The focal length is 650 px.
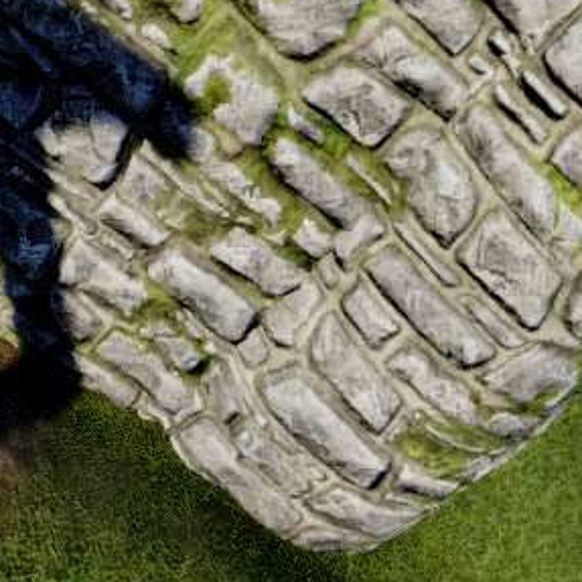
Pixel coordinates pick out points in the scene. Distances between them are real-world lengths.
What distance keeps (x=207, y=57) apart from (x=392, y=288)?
149 centimetres

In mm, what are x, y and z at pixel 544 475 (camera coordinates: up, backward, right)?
(-1570, -5870, 2198)

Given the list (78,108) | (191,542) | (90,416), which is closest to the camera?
(78,108)

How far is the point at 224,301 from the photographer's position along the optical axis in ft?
12.2

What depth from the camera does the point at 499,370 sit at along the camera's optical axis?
337 cm

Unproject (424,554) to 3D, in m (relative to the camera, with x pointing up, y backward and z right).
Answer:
(-1.92, -5.03, 0.98)

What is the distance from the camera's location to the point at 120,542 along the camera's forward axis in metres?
3.31

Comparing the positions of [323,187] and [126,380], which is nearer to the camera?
[323,187]

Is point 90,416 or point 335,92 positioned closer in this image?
point 335,92

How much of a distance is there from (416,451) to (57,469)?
194cm

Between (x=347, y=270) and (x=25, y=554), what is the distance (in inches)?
79.1

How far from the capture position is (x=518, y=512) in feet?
18.1

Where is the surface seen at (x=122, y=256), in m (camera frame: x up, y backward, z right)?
(0.22, -3.75, -0.98)

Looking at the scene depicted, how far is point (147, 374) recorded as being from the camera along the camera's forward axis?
4159 mm

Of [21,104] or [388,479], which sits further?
[388,479]

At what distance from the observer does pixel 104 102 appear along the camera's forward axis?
3285mm

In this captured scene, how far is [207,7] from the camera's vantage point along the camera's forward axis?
3046 mm

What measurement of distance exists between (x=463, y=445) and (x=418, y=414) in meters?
0.36

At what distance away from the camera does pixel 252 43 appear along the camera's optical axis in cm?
311

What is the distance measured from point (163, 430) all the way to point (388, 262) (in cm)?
203

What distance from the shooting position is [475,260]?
3.18 meters

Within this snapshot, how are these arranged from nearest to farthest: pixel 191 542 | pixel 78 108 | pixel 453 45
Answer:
pixel 453 45 → pixel 78 108 → pixel 191 542

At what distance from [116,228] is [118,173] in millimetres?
318
